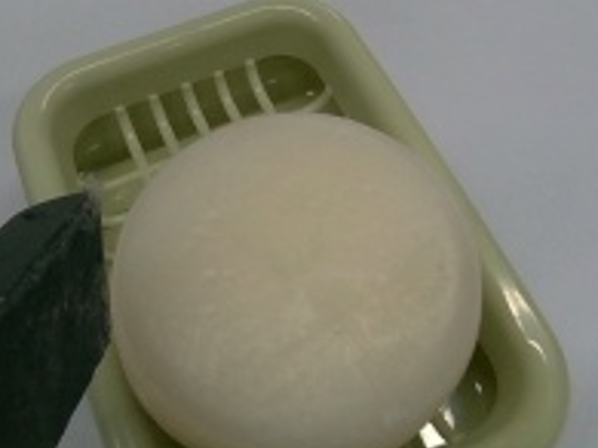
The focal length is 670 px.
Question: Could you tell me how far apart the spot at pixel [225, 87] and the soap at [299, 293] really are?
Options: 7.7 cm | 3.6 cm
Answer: 7.7 cm

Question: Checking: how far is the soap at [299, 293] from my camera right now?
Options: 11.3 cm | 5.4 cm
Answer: 11.3 cm

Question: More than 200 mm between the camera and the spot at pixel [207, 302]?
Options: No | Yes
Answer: No

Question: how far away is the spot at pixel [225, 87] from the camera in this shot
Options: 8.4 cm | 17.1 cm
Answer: 17.1 cm

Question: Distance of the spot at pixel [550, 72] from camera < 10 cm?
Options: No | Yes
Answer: No

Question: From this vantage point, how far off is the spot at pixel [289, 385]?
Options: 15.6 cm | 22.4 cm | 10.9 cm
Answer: 10.9 cm

